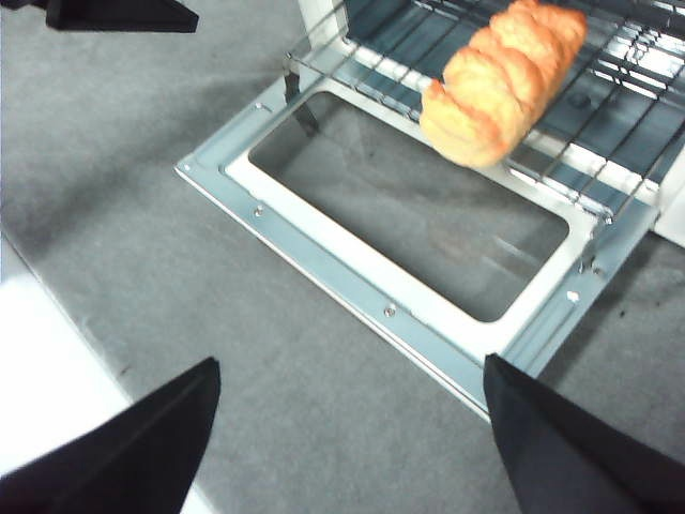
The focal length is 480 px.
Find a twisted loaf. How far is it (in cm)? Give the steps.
Pixel: (503, 74)
Endpoints: (467, 45), (543, 111)
Size in pixels = sqrt((543 - 467)^2 + (111 - 45)^2) = 101 px
Actual size ≈ 5.6 cm
Distance = focal length * actual size / size in pixels = 480 * 5.6 / 101 = 26.6 cm
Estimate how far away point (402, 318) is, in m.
0.287
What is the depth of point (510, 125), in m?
0.251
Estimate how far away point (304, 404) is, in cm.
30.5
